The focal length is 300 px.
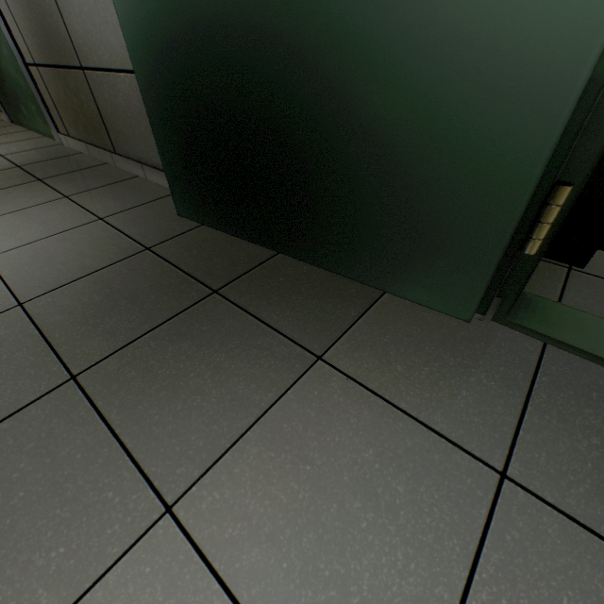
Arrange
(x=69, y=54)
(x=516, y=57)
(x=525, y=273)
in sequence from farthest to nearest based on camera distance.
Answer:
(x=69, y=54)
(x=525, y=273)
(x=516, y=57)

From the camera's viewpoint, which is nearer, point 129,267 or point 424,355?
point 424,355

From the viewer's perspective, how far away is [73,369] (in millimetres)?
884

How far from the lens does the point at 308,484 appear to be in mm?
644

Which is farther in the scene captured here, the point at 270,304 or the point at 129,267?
the point at 129,267

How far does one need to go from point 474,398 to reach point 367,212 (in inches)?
23.8

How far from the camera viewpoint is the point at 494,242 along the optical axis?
2.56ft

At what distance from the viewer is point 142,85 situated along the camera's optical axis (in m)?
1.21

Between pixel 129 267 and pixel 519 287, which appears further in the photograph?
pixel 129 267

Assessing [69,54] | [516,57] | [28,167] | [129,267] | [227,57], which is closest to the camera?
[516,57]

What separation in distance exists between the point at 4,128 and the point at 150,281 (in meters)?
4.15

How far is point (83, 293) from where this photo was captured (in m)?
1.16

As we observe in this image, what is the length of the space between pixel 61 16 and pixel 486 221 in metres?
2.61

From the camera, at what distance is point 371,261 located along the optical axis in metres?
1.04

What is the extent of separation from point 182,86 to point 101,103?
1410 millimetres

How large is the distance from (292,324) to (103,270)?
2.85 feet

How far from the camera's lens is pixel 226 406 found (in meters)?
0.79

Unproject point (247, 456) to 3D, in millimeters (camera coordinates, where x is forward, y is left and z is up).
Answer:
(690, 124, -353)

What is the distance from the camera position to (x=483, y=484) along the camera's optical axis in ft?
2.09

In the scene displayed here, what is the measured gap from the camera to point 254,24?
2.72 ft

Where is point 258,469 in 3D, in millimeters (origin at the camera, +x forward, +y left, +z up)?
(668, 97, -371)

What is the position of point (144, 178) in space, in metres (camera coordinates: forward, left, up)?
(2.12, 1.10, 0.87)

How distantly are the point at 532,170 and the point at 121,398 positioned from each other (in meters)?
1.14
